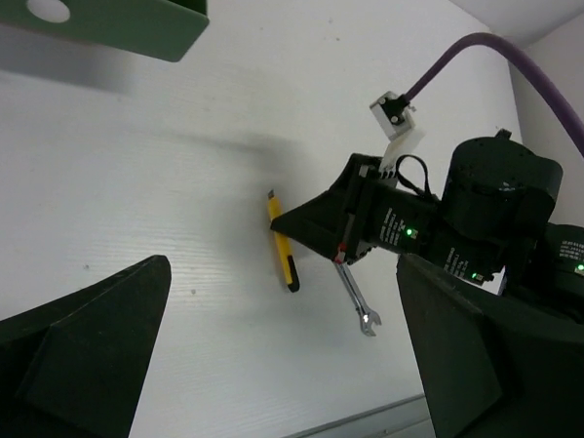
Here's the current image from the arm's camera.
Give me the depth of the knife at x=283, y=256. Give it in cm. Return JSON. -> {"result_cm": 39.9}
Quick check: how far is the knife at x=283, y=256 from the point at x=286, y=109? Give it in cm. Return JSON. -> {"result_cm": 17.6}
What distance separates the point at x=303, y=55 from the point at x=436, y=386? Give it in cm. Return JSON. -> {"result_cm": 45.9}
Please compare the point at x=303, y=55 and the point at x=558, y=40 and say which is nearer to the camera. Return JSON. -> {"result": "point at x=303, y=55"}
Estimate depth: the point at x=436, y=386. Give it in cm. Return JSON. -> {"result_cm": 11.0}
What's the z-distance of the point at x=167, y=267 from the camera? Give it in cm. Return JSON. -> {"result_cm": 15.0}
